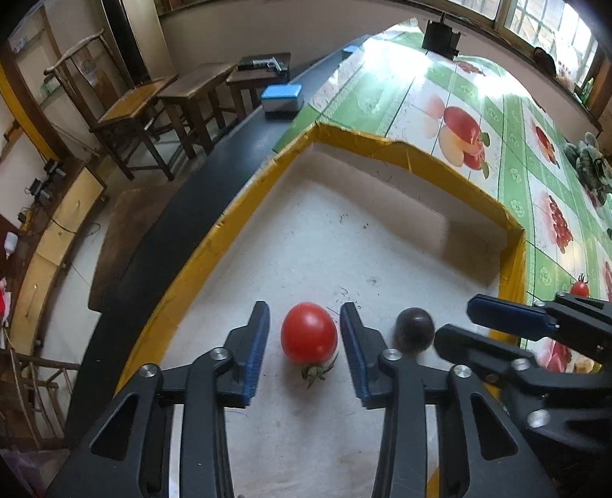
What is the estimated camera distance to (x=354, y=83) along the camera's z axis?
210 millimetres

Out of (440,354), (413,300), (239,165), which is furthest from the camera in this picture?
(239,165)

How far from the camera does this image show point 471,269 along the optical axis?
0.16 metres

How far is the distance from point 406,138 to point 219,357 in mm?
224

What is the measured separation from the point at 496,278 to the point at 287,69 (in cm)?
106.5

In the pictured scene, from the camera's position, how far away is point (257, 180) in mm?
138

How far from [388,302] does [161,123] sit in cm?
193.0

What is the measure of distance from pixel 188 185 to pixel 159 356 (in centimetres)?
14.8

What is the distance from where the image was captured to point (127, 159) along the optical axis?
118.1 centimetres

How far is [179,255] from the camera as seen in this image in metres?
0.17

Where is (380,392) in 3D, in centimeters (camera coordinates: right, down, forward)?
(2.4, 4.6, 6.4)

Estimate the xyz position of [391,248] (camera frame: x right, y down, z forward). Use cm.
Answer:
(6.0, -0.1, 16.4)

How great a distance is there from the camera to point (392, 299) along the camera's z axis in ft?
0.49

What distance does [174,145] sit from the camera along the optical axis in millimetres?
1326

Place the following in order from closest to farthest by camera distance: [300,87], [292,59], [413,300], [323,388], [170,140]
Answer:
1. [323,388]
2. [413,300]
3. [300,87]
4. [292,59]
5. [170,140]

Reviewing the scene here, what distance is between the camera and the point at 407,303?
15.0 centimetres

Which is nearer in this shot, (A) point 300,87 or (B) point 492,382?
(B) point 492,382

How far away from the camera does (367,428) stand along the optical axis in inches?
4.63

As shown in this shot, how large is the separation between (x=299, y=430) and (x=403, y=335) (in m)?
0.09

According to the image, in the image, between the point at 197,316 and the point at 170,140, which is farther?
the point at 170,140

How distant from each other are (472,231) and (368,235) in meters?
0.10

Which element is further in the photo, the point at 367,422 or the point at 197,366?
the point at 367,422

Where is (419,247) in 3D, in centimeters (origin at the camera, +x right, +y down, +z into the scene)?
(8.4, -0.2, 16.5)
